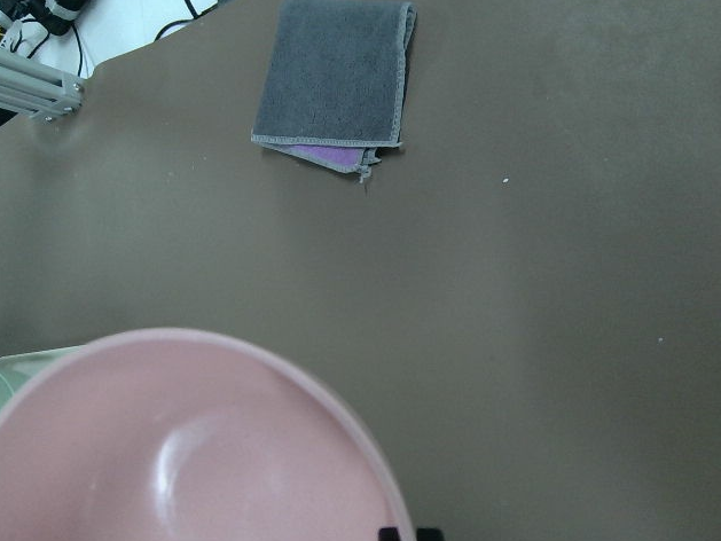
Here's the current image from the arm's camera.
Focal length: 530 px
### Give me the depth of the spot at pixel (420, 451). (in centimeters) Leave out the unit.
38.2

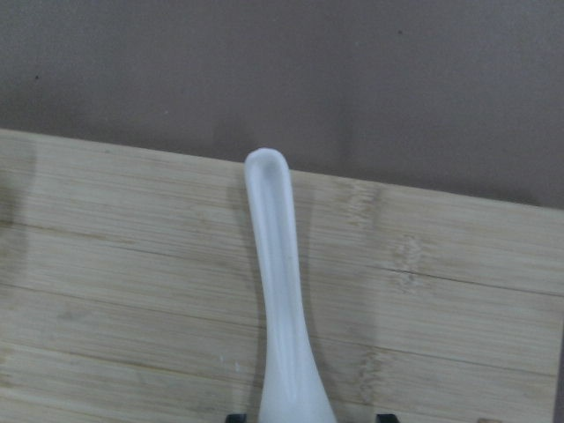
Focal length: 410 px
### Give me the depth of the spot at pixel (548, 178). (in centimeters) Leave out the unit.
17.5

